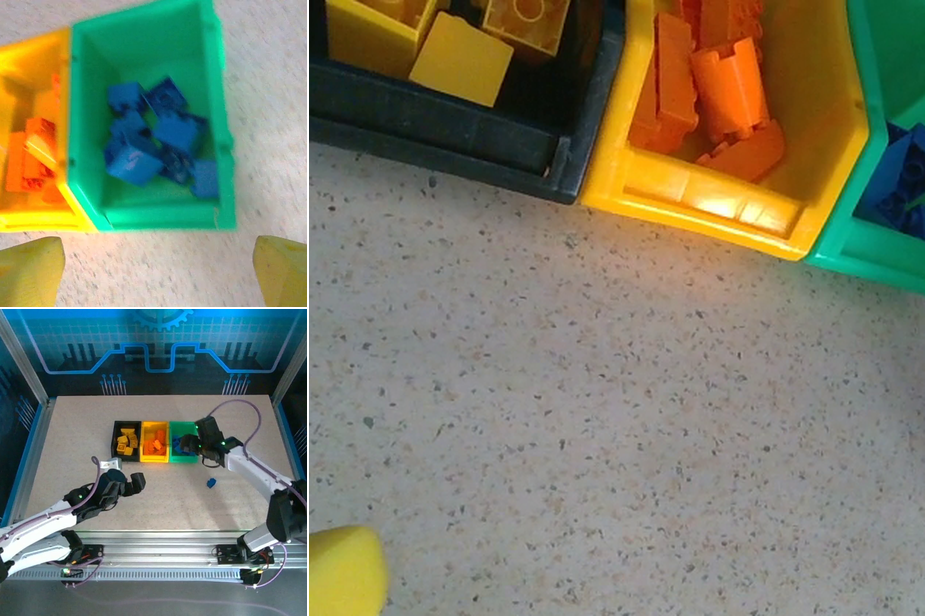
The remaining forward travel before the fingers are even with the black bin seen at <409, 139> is six inches.
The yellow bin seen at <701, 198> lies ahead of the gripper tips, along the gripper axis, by eight inches.
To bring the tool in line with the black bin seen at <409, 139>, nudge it left.
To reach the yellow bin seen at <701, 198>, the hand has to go right.
